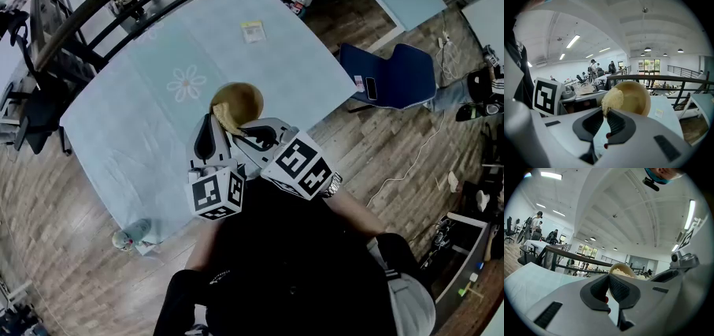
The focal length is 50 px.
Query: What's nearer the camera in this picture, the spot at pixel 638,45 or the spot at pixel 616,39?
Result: the spot at pixel 616,39
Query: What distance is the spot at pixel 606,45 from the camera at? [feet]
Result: 14.2 feet
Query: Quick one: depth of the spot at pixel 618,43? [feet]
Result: 5.7 feet
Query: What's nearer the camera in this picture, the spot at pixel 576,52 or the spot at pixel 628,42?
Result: the spot at pixel 628,42
